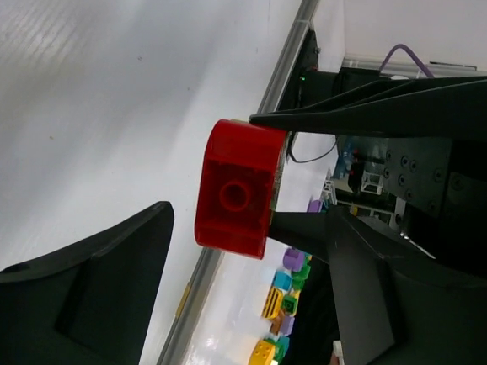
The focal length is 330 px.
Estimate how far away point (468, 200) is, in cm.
12.8
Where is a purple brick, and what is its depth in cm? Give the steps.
Location: (286, 327)
Edge pixels: (284, 335), (290, 315)
Size in the image = √((290 − 284)² + (335 − 315)²) = 21 px
Physical size ≈ 4.7 cm
Depth = focal length × physical size ÷ size in the image = 330 × 4.7 ÷ 21 = 73.9 cm
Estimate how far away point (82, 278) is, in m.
0.079
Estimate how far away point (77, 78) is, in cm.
18.8
